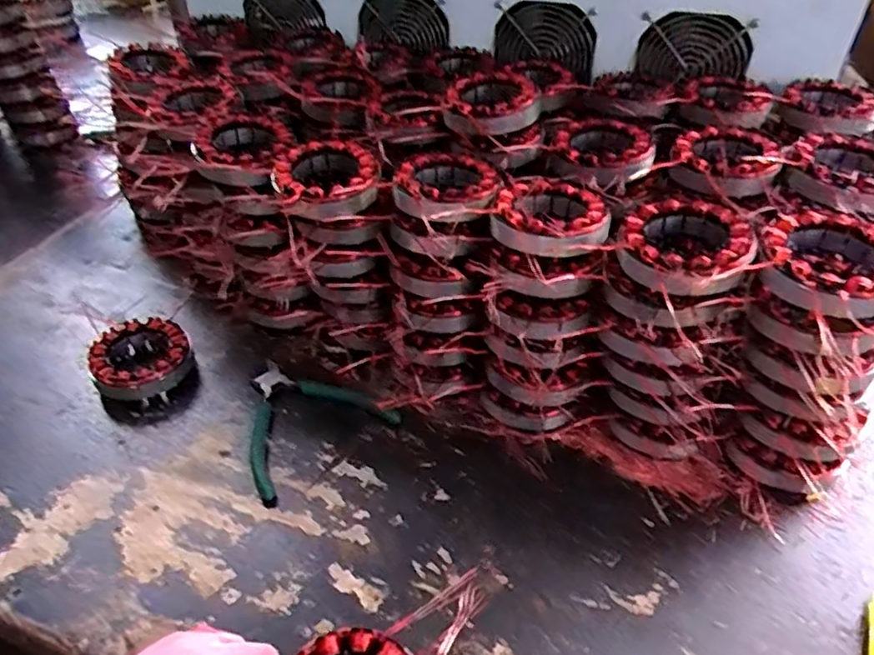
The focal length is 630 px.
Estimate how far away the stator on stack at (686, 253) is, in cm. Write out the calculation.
Edges: (616, 246), (758, 246)
Real size ≈ 9.9 cm
Size in the image = 758 - 616 = 142 px
Distance = focal length * real size / size in the image = 630 * 9.9 / 142 = 43.9 cm
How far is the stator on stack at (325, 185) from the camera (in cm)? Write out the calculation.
Edges: (271, 180), (379, 180)
Real size ≈ 9.1 cm
Size in the image = 379 - 271 = 108 px
Distance = focal length * real size / size in the image = 630 * 9.1 / 108 = 53.1 cm
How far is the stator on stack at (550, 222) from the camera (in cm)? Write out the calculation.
Edges: (492, 210), (609, 229)
Real size ≈ 9.0 cm
Size in the image = sqrt((609 - 492)^2 + (229 - 210)^2) = 119 px
Distance = focal length * real size / size in the image = 630 * 9.0 / 119 = 47.6 cm
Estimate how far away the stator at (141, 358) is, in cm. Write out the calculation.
Edges: (87, 360), (195, 360)
Real size ≈ 10.1 cm
Size in the image = 195 - 87 = 108 px
Distance = focal length * real size / size in the image = 630 * 10.1 / 108 = 58.9 cm
